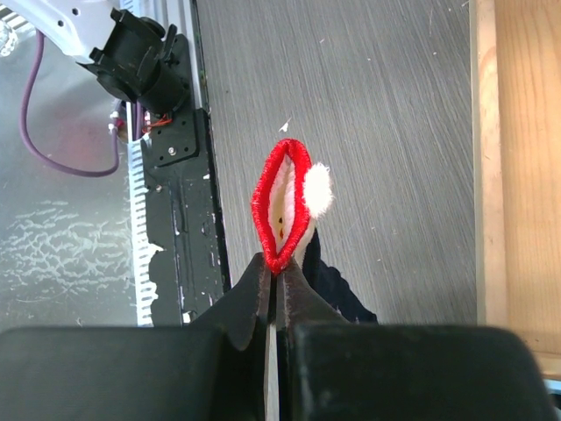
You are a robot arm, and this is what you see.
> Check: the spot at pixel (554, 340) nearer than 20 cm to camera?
no
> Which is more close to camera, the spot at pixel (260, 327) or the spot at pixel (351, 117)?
The spot at pixel (260, 327) is the nearer one.
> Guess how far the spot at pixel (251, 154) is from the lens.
Depth: 48 cm.
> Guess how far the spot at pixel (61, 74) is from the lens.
That's 65 cm.
